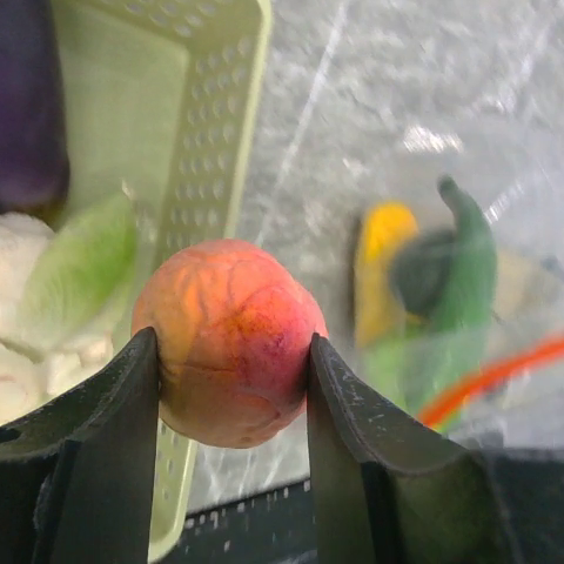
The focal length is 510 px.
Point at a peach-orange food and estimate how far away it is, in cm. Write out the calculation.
Location: (233, 316)
Edges: (200, 243), (266, 439)
Apparent span = sqrt((266 - 200)^2 + (439 - 243)^2) = 207 px
Physical span ≈ 5.8 cm
Distance from the camera = focal length * physical span / apparent span = 510 * 5.8 / 207 = 14.3 cm
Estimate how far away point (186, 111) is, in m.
0.305
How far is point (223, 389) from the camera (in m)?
0.129
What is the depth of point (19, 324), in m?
0.206
